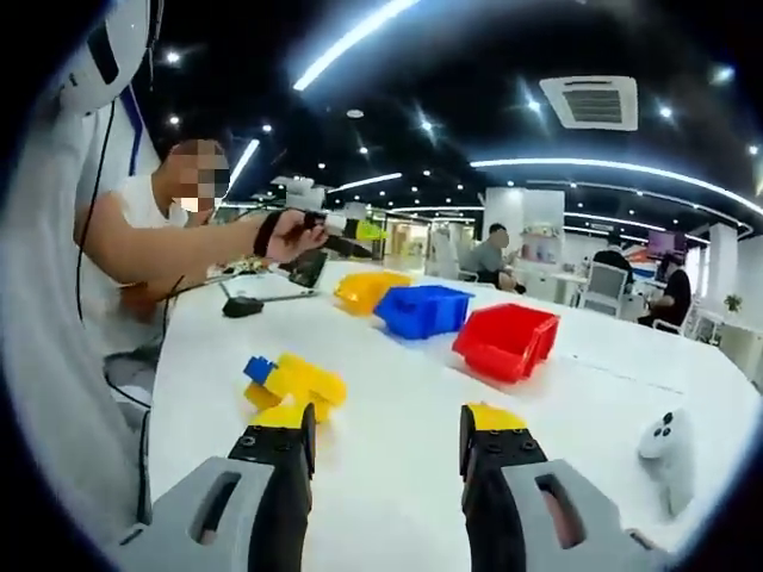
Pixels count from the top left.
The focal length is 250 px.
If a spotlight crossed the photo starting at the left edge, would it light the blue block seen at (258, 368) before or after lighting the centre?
before

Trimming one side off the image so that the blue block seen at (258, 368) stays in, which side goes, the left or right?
right

